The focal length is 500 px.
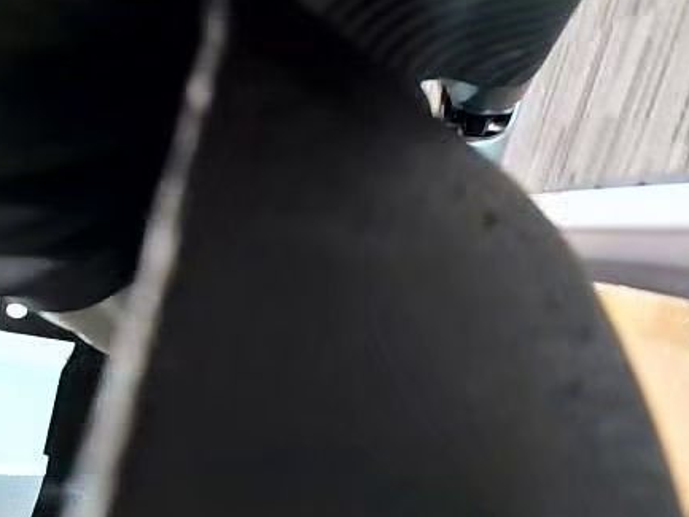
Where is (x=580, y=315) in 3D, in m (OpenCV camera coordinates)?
(0.033, 0.008, 0.069)

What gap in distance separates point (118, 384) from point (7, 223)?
28mm

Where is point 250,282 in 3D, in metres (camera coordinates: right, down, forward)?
(-0.011, 0.003, 0.059)

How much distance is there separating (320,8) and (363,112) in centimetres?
1.3

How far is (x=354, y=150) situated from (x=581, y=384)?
0.140 feet

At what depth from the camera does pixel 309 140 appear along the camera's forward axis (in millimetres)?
67

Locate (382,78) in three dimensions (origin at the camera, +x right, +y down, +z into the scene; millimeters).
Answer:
(5, -25, 73)

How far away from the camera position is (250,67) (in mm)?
65

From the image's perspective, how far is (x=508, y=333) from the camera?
0.064m

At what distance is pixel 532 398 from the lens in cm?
6.1

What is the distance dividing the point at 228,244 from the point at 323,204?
1.3cm

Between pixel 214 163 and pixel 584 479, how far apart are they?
0.059 metres

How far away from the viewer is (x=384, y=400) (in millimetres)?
57

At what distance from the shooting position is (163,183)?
2.72 inches

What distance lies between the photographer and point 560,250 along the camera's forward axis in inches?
2.92

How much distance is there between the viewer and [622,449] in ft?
0.204

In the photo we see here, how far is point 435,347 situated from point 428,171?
0.024m

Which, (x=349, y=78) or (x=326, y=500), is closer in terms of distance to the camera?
(x=326, y=500)

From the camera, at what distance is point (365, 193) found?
6.6cm

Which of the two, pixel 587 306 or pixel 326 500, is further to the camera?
pixel 587 306
